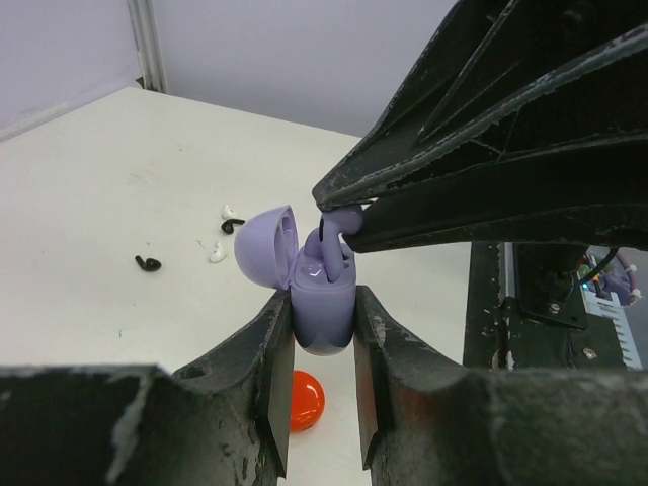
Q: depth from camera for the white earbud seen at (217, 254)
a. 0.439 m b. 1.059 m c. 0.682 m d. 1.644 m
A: a.
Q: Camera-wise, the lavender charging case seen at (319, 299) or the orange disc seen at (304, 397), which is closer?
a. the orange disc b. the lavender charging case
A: b.
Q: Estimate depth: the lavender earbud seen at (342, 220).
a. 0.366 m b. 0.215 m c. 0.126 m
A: c.
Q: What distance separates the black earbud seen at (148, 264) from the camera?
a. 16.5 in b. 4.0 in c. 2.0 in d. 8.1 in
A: a.
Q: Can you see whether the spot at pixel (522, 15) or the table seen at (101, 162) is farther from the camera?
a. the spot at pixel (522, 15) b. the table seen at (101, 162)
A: b.
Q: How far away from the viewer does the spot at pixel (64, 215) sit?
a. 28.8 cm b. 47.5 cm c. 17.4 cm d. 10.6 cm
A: b.
